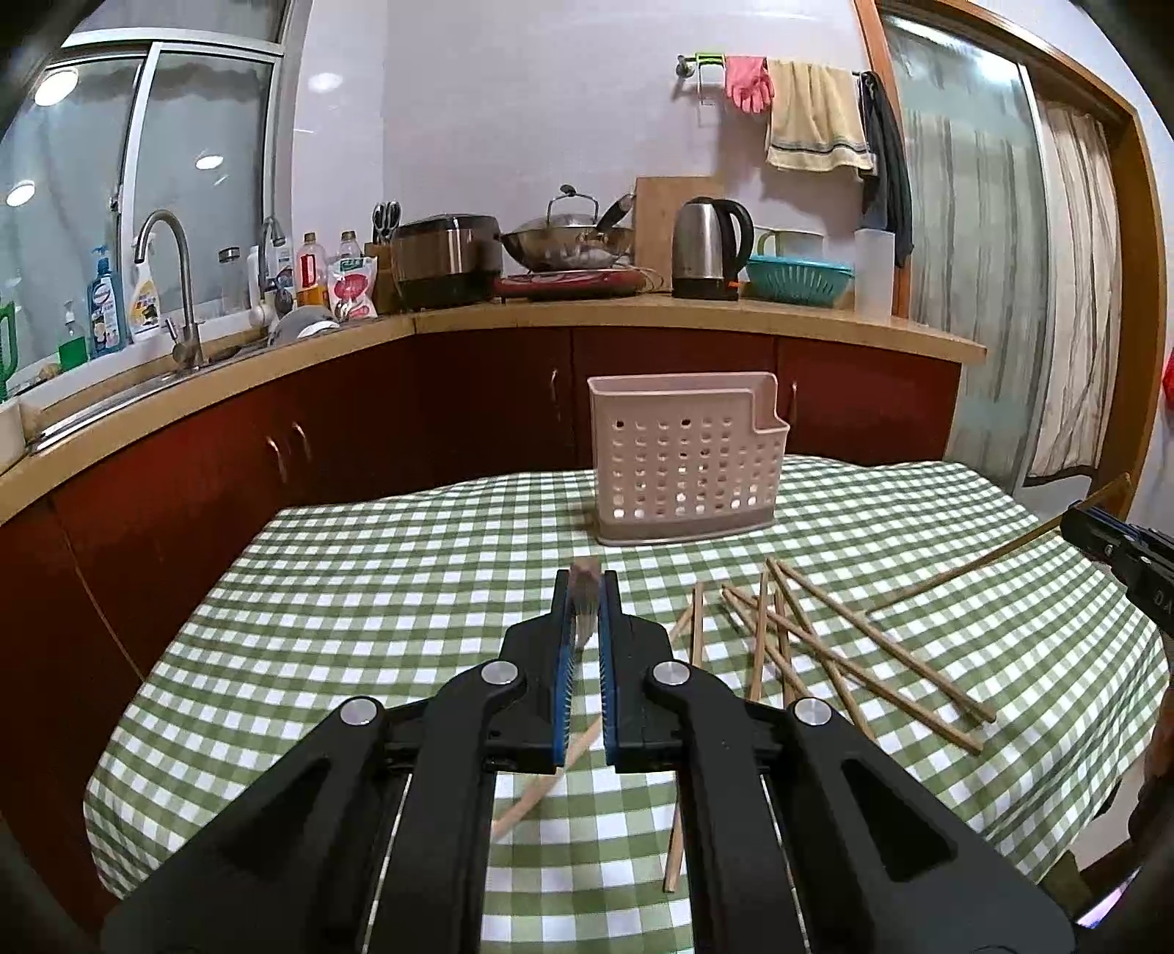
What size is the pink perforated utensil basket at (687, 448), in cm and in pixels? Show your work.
Actual size ≈ 15.5 cm
Edge pixels: (687, 374), (695, 539)
Size in pixels = √((695 − 687)² + (539 − 374)²) = 165 px
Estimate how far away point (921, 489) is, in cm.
48.1
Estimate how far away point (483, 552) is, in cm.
41.1
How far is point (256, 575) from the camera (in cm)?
36.5
